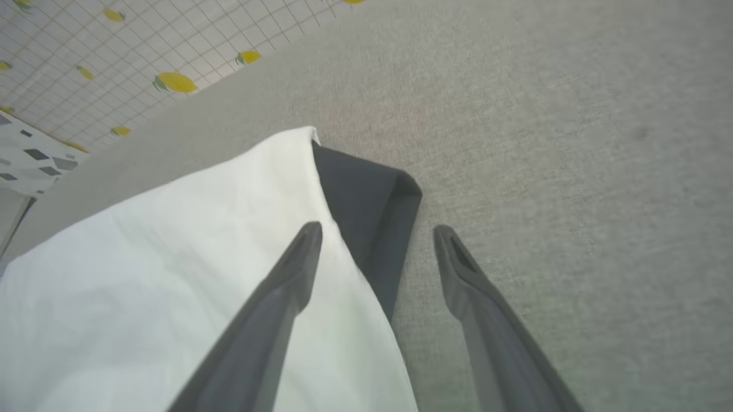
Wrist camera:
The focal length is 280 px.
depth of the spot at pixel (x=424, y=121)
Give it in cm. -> roughly 17.5 cm
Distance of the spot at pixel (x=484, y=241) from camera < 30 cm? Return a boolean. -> true
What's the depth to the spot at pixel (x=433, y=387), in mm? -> roughly 115 mm
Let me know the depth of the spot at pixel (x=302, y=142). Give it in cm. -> roughly 17.8 cm
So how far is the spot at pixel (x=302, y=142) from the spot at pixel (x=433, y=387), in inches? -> roughly 5.8 in
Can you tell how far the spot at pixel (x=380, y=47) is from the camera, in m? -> roughly 0.230 m
